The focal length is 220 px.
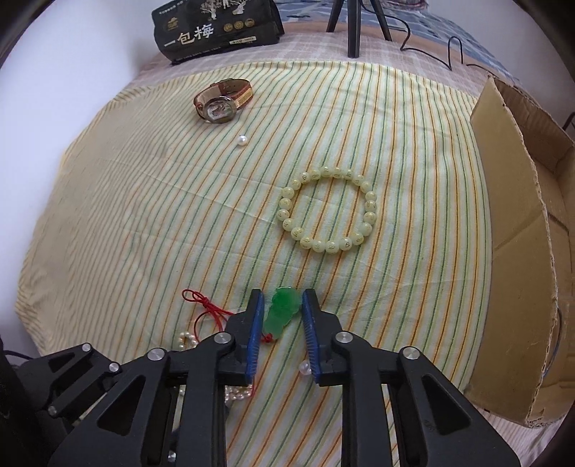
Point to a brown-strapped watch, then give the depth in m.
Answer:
(223, 100), 0.169 m

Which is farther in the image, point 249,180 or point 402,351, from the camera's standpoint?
point 249,180

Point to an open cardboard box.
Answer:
[514,234]

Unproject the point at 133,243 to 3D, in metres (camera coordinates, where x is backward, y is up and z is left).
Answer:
(-0.153, -0.004, 0.124)

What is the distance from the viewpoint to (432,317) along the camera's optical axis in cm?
9.9

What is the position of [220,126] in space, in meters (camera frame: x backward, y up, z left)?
(-0.183, 0.105, 0.059)

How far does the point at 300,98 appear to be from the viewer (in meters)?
0.18

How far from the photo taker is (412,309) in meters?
0.10

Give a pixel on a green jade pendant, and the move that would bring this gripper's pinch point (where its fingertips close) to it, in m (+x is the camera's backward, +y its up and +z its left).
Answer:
(282, 310), offset (0.013, -0.003, 0.001)

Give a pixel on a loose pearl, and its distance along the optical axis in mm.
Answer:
[242, 140], 166 mm

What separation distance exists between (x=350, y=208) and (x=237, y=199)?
7.5 cm

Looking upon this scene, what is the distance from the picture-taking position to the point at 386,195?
0.13 m

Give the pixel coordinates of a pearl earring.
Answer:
(304, 367)

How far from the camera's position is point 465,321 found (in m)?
0.09

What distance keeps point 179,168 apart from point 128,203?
62 millimetres

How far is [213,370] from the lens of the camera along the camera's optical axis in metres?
0.06

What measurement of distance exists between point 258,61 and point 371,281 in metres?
0.30

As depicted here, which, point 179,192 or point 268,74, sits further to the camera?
point 268,74

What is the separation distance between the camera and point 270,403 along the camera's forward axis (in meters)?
0.10

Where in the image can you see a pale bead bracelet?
(329, 212)

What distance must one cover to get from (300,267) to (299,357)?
0.05m

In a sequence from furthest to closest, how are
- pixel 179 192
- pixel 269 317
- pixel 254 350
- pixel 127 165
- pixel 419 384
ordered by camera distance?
pixel 127 165
pixel 179 192
pixel 269 317
pixel 254 350
pixel 419 384

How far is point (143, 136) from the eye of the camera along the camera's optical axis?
20.4cm
